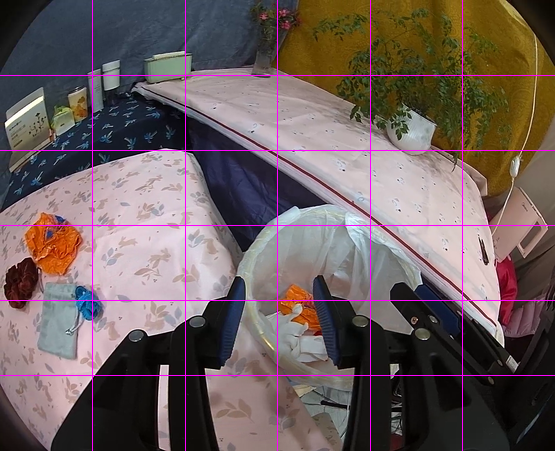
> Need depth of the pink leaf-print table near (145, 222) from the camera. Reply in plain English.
From where the picture was taken, the pink leaf-print table near (145, 222) is about 10.2 inches away.
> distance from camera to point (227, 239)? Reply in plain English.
From where the picture was taken, point (227, 239) is about 13.6 inches away.
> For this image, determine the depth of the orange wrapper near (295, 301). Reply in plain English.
The camera is separated from the orange wrapper near (295, 301) by 16.2 inches.
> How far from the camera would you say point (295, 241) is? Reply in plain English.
Point (295, 241) has a depth from the camera of 13.7 inches.
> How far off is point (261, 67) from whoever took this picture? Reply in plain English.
Point (261, 67) lies at roughly 32.9 inches from the camera.
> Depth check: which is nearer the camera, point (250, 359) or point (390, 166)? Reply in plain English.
Of the two, point (250, 359) and point (390, 166), the one nearest the camera is point (250, 359).
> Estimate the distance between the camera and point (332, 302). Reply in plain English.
Point (332, 302) appears at a camera distance of 3.8 inches.
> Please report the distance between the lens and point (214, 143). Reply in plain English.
As far as I can tell, point (214, 143) is 27.3 inches from the camera.
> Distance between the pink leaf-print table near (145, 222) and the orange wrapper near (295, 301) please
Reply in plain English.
In the real scene, the pink leaf-print table near (145, 222) and the orange wrapper near (295, 301) are separated by 12.3 inches, point to point.
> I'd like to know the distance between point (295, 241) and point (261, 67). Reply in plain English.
distance from point (295, 241) to point (261, 67) is roughly 37.3 inches
